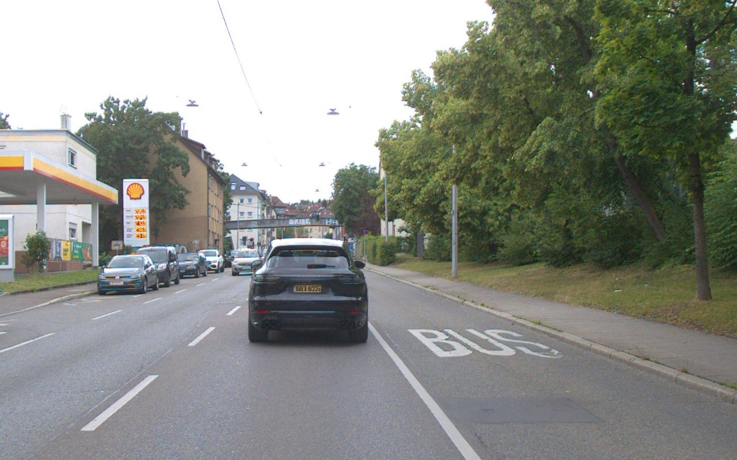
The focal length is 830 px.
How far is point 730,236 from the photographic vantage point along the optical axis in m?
19.1

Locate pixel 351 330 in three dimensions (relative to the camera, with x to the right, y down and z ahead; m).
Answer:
(-0.27, 1.51, 13.09)

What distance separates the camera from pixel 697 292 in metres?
17.3

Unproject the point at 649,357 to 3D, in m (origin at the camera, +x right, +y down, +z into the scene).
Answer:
(3.69, 1.60, 10.97)

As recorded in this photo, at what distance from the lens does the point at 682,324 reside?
14.7 metres

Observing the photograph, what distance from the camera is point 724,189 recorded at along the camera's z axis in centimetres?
1897

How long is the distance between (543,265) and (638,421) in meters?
26.5

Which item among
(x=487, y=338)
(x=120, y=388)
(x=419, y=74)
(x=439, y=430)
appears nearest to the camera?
(x=439, y=430)

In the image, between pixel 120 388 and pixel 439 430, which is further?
pixel 120 388

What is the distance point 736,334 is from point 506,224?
26.7 meters

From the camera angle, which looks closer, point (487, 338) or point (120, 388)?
point (120, 388)

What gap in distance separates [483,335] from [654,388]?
5.65 m

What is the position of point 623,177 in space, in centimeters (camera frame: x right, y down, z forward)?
(724, -141, 2383)

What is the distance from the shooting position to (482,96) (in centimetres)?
2773

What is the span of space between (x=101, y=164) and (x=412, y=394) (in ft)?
246

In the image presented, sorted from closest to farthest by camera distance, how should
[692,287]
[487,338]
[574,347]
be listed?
1. [574,347]
2. [487,338]
3. [692,287]

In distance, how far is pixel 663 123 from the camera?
15.0m

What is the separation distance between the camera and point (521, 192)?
109ft

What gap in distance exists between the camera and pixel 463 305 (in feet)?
74.5

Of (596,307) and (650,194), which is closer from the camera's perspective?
(596,307)

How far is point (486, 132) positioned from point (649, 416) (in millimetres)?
23208

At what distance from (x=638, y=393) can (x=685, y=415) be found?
1175 millimetres

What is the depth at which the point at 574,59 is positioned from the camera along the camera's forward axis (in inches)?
982
